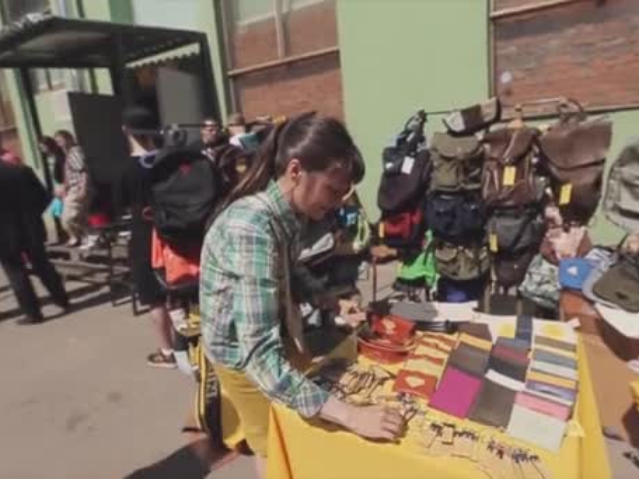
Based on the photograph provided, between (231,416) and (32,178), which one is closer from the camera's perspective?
(231,416)

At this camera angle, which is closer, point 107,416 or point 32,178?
point 107,416

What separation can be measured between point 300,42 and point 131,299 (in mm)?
3811

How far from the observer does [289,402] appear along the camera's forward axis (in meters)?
1.16

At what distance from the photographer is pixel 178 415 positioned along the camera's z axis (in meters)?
2.95

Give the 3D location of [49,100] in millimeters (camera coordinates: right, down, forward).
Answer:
(-5520, -2872, 10116)

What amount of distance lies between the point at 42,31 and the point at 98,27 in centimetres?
58

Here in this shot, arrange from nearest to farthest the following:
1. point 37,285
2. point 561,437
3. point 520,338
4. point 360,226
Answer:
point 561,437 → point 520,338 → point 360,226 → point 37,285

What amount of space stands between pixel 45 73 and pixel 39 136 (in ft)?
11.6

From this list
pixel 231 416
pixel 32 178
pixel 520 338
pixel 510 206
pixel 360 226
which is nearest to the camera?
pixel 520 338

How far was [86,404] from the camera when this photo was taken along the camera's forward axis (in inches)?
127

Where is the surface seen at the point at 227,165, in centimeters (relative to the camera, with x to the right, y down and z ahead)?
(-72, -59, 381)

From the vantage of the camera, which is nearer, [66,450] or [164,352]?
[66,450]

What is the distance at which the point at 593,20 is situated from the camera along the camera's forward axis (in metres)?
3.78

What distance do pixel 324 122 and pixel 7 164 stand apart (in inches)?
166

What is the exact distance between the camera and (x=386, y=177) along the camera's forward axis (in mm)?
3433

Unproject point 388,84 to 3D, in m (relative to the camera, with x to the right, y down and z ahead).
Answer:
(0.80, -1.76, 5.27)

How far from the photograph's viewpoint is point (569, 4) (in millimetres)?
3881

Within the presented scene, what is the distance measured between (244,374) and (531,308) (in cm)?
230

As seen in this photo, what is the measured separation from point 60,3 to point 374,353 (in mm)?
9964

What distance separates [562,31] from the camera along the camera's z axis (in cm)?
396

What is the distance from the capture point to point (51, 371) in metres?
3.79

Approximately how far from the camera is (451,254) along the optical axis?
3.24 m
